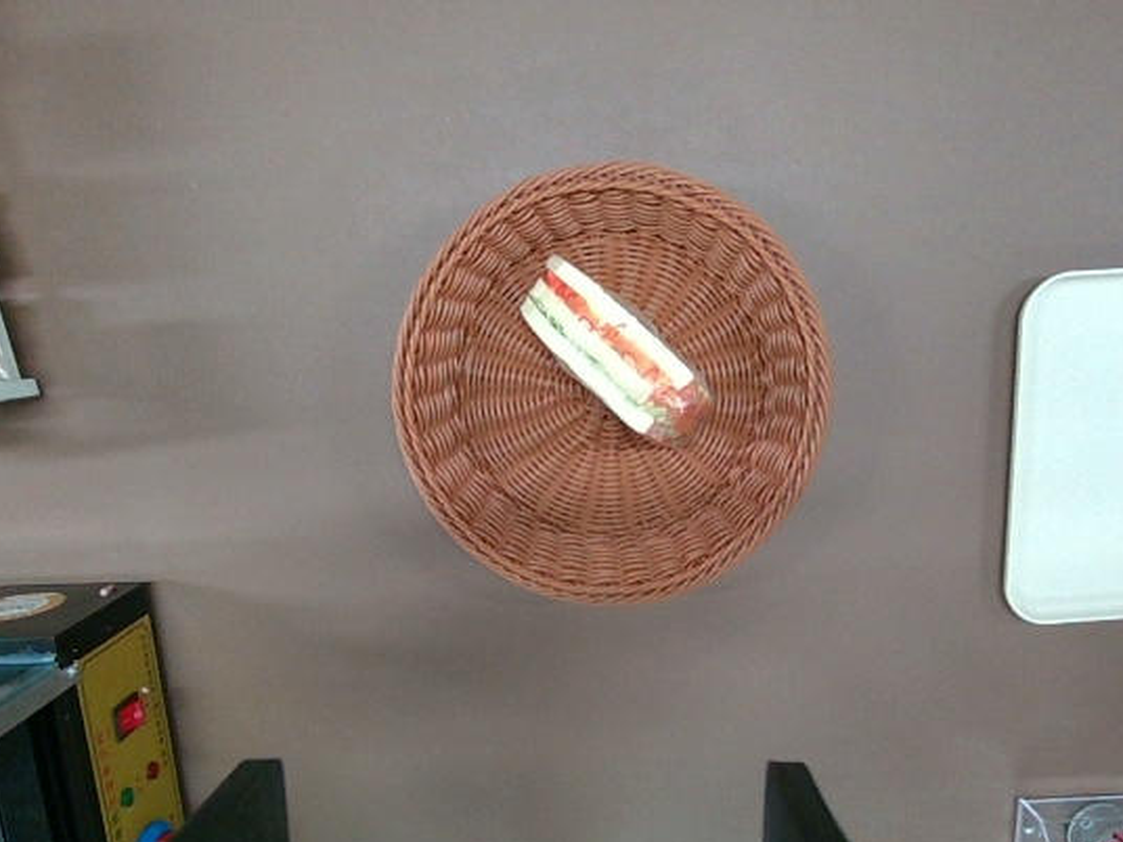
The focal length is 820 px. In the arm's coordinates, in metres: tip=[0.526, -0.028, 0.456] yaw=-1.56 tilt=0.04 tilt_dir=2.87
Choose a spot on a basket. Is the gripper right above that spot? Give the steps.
Basket: pixel (598, 514)
Where the gripper would land: (578, 463)
Error right in the picture ~ 0.014 m
Error up in the picture ~ -0.038 m
Picture right, in the arm's axes = (cos(yaw), sin(yaw)) = (cos(-1.56), sin(-1.56)) = (0.011, -1.000)
Picture up, in the arm's axes = (-sin(yaw), cos(yaw)) = (1.000, 0.011)
Move = error right * picture right + error up * picture up = 0.014 * (0.011, -1.000) + (-0.038) * (1.000, 0.011) = (-0.038, -0.014) m
Target = tip + move = (0.526, -0.028) + (-0.038, -0.014) = (0.488, -0.042) m
Length of the move = sqrt((-0.038)**2 + (-0.014)**2) = 0.040 m
Lined up (within 0.02 m)? 0.040 >= 0.02, so no
